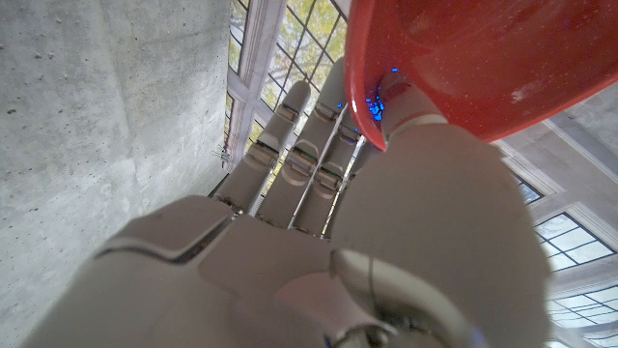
1. camera to the point at (562, 287) longer than camera to the point at (201, 140)?
No.
2. Can you tell how far the point at (61, 57) is from the camera? Use m.
0.370 metres.
3. Find the distance between the point at (195, 130) and the camera. Use m.
0.887 metres.
